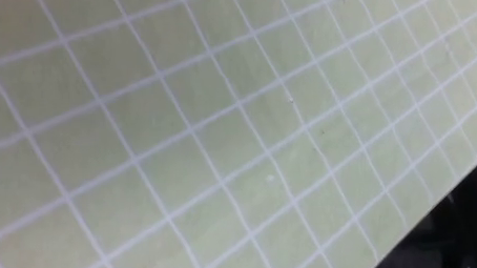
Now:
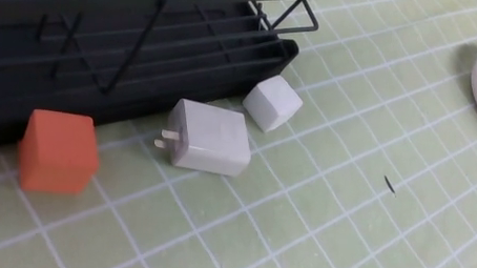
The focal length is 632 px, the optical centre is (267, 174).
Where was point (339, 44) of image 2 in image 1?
out of view
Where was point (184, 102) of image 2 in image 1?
out of view
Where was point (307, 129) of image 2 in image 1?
out of view
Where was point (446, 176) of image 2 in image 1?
out of view
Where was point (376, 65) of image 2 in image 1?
out of view
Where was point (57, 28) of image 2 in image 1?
out of view
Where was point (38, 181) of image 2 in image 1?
out of view
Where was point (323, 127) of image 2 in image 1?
out of view
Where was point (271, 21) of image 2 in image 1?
out of view
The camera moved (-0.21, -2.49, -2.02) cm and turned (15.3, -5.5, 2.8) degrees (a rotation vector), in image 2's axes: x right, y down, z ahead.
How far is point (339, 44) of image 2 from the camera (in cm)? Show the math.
Same point in image 1: out of view, so can't triangulate
Depth ≈ 69.2 cm
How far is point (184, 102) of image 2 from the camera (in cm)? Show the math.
Same point in image 1: out of view, so can't triangulate
Depth ≈ 47.2 cm
